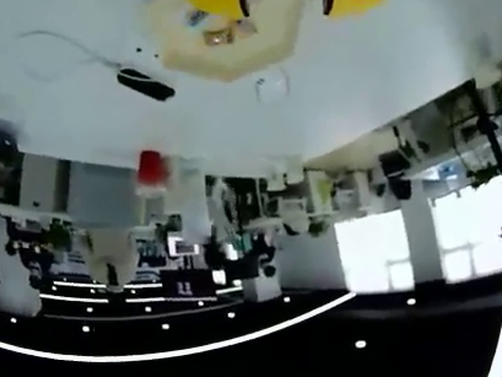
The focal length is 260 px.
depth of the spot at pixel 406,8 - 0.27 metres
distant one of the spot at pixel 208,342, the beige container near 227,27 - The spot at pixel 208,342
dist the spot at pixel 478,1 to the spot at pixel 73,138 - 0.97 metres
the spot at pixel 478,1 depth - 0.22 metres
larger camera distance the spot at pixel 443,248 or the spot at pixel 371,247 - The spot at pixel 371,247
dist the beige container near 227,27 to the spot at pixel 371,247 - 5.63 metres
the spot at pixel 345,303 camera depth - 5.16 metres
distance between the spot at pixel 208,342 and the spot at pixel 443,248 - 4.66 metres
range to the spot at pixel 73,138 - 0.59 metres
